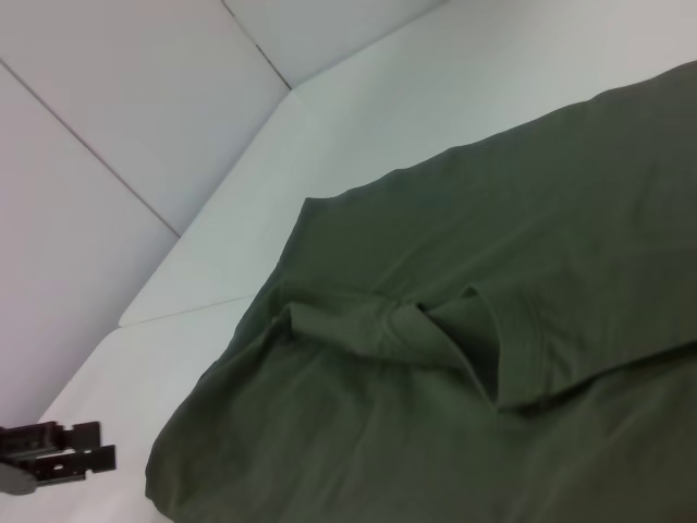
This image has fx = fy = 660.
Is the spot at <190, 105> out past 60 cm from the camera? yes
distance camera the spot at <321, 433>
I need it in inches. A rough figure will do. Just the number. 18
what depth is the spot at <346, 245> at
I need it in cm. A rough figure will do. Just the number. 64
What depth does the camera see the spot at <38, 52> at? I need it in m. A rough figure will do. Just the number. 0.98
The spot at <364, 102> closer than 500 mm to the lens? no
